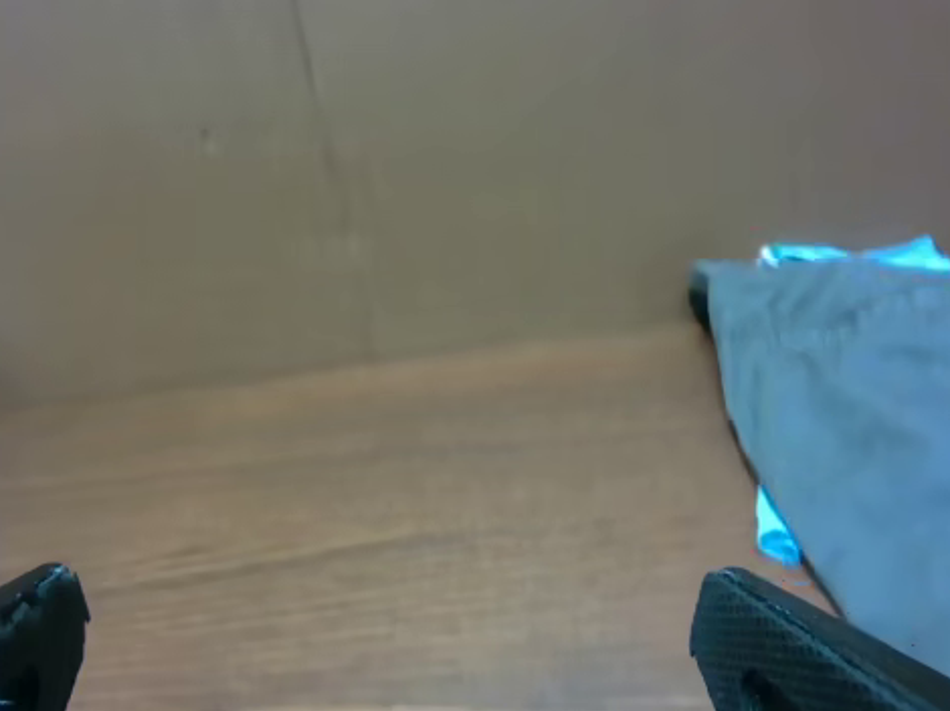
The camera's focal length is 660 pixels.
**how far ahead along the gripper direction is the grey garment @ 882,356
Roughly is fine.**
30 cm

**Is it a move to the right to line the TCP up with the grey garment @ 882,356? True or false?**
true

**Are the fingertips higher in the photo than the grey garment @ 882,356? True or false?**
false

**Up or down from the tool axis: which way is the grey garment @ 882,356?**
down

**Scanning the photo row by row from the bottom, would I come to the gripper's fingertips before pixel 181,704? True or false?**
false

